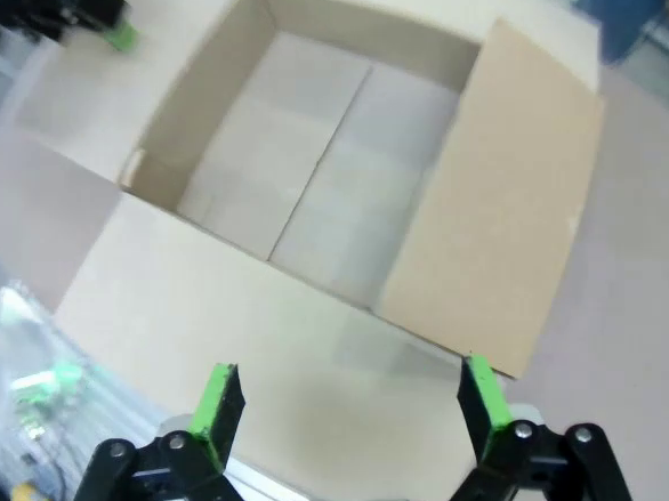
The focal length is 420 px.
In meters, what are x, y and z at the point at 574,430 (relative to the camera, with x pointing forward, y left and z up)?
(0.086, -0.061, -0.045)

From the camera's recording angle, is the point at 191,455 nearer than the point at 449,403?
Yes

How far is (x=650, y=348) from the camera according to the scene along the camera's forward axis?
308 mm

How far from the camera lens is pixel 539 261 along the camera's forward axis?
25.3cm

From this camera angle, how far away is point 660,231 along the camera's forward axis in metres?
0.319

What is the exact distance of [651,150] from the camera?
330mm

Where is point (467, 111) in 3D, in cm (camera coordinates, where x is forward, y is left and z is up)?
(24.7, -8.5, 8.9)

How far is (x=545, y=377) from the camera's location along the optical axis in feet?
1.097

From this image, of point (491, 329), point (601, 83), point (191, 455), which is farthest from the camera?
point (601, 83)

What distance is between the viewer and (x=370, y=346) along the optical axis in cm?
27.8

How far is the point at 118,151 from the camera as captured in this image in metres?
0.313

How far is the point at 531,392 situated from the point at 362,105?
0.328 metres

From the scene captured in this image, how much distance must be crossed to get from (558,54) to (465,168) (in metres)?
0.158

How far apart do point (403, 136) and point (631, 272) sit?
0.861ft

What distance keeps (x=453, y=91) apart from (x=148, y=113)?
29.4 centimetres

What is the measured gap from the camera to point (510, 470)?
0.259 ft

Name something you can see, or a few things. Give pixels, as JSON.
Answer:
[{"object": "box", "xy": [311, 163]}]

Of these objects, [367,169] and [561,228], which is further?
[367,169]
